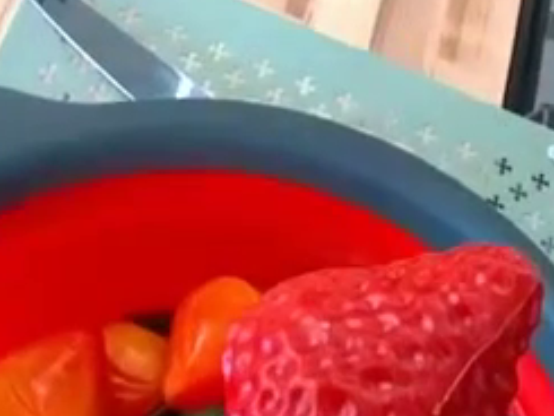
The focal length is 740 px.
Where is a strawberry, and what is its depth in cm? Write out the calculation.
Pixel: (381, 403)
Edge pixels: (224, 408), (509, 408)
Apparent size = 509 − 224 = 285 px
True size ≈ 2.9 cm
Distance = focal length × true size ÷ apparent size = 740 × 2.9 ÷ 285 = 7.5 cm
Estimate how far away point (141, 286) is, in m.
0.18
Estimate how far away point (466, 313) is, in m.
0.07
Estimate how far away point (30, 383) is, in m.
0.17
